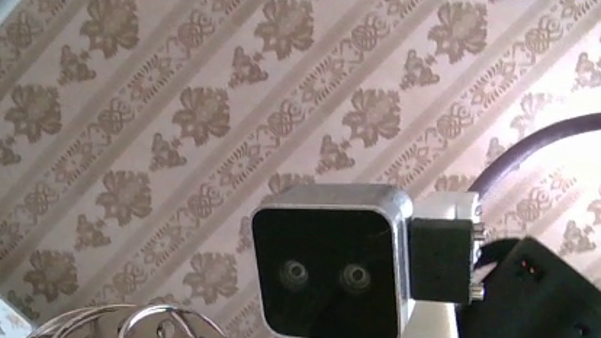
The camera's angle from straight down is 86°.
